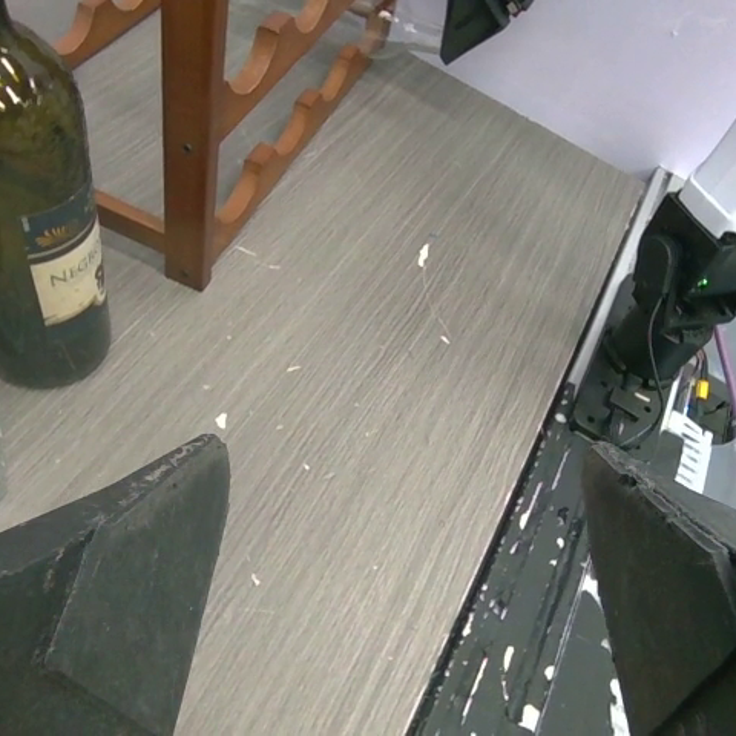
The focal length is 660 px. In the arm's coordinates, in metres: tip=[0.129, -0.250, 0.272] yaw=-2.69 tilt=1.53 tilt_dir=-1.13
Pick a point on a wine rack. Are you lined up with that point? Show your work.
Wine rack: pixel (209, 100)
Spot straight below the gripper: (277, 694)
Gap right in the image: about -0.087 m
Gap up in the image: about 0.259 m
Image right, in the arm's axes = (cos(yaw), sin(yaw)) = (cos(-2.69), sin(-2.69)) = (-0.900, -0.436)
Image up, in the arm's axes = (-sin(yaw), cos(yaw)) = (0.436, -0.900)
Move = gap right * image right + gap up * image up = -0.087 * (-0.900, -0.436) + 0.259 * (0.436, -0.900) = (0.191, -0.195) m
Goal = tip + move = (0.129, -0.250) + (0.191, -0.195) = (0.320, -0.445) m
Distance to move = sqrt(0.191^2 + (-0.195)^2) = 0.273 m
Lined up (within 0.02 m)? 0.273 >= 0.02, so no
